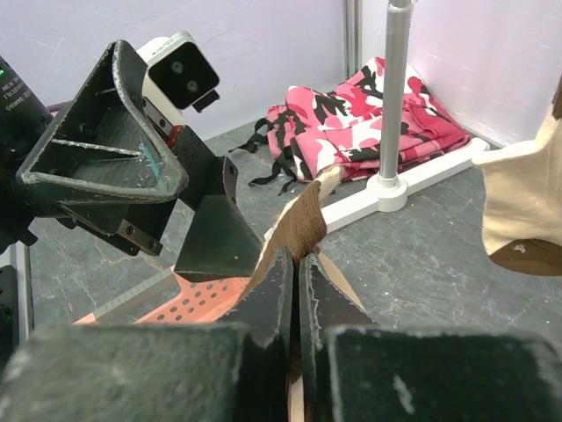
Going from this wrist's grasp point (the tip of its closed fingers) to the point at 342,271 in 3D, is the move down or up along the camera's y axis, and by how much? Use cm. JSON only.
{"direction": "down", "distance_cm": 5.7}

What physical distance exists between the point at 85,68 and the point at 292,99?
0.349 m

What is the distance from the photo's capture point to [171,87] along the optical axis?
0.944 ft

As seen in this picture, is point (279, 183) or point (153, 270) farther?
point (279, 183)

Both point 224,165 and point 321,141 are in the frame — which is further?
point 321,141

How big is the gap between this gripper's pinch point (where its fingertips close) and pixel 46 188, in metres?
0.124

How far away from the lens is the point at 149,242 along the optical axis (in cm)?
26.1

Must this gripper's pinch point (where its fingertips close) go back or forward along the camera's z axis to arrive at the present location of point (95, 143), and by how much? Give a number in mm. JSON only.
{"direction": "forward", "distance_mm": 54}

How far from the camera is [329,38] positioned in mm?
829

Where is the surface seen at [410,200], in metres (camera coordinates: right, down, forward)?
(0.187, -0.016, 0.535)

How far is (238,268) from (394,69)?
11.50 inches

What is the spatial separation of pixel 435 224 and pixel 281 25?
51.6cm

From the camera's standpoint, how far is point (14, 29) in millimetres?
574

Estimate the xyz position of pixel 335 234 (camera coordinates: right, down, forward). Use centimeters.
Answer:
(7.4, 3.1, 50.8)

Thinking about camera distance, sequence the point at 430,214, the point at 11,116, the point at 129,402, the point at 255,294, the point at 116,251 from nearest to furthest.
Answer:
the point at 129,402
the point at 255,294
the point at 11,116
the point at 430,214
the point at 116,251

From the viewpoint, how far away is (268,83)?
2.692 feet

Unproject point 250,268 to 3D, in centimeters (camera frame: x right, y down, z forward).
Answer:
(-1.8, 3.5, 23.3)

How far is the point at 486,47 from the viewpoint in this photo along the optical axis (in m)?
0.578

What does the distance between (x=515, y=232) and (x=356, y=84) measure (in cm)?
55.0

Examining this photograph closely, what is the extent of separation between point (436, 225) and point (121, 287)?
419mm

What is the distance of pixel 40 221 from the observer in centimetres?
62.0

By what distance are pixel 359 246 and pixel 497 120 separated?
0.348 metres

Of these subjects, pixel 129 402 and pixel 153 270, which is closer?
pixel 129 402

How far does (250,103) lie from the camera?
82.6cm

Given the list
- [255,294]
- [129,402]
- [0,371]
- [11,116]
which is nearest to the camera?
[129,402]

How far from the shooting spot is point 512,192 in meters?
0.228

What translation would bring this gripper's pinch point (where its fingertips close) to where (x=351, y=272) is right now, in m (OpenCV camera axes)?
(0.080, 0.058, 0.309)
